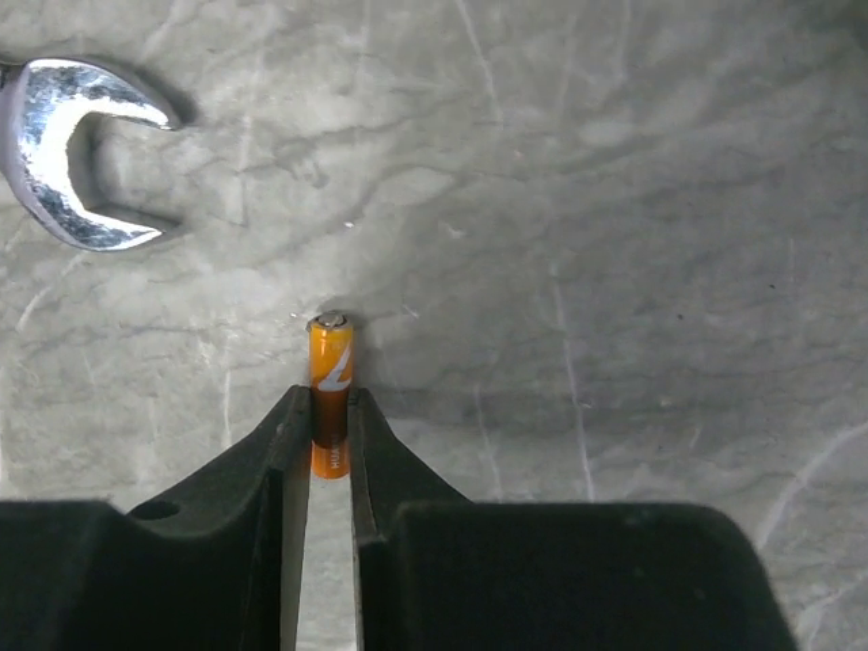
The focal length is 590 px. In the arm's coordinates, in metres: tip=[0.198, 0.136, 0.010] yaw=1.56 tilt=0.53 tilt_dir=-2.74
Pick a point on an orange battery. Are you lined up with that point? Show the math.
Orange battery: pixel (330, 328)
Spot straight below the gripper: (332, 388)
Offset right in the image ~ 0.002 m
Offset up in the image ~ 0.019 m
Image right, in the arm's axes = (cos(yaw), sin(yaw)) = (cos(1.56), sin(1.56)) = (0.011, 1.000)
Image up, in the arm's axes = (-sin(yaw), cos(yaw)) = (-1.000, 0.011)
Move = offset right * image right + offset up * image up = 0.002 * (0.011, 1.000) + 0.019 * (-1.000, 0.011) = (-0.019, 0.002) m
Goal = tip + move = (0.198, 0.136) + (-0.019, 0.002) = (0.179, 0.138) m
Length of the move = sqrt((-0.019)**2 + 0.002**2) = 0.019 m
Lined up (within 0.02 m)? 0.019 < 0.02, so yes
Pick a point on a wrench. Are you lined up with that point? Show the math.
Wrench: pixel (15, 107)
Spot straight below the gripper: (332, 388)
Offset right in the image ~ -0.070 m
Offset up in the image ~ 0.068 m
Image right, in the arm's axes = (cos(yaw), sin(yaw)) = (cos(1.56), sin(1.56)) = (0.011, 1.000)
Image up, in the arm's axes = (-sin(yaw), cos(yaw)) = (-1.000, 0.011)
Move = offset right * image right + offset up * image up = -0.070 * (0.011, 1.000) + 0.068 * (-1.000, 0.011) = (-0.069, -0.069) m
Goal = tip + move = (0.198, 0.136) + (-0.069, -0.069) = (0.129, 0.067) m
Length of the move = sqrt((-0.069)**2 + (-0.069)**2) = 0.098 m
Lined up (within 0.02 m)? 0.098 >= 0.02, so no
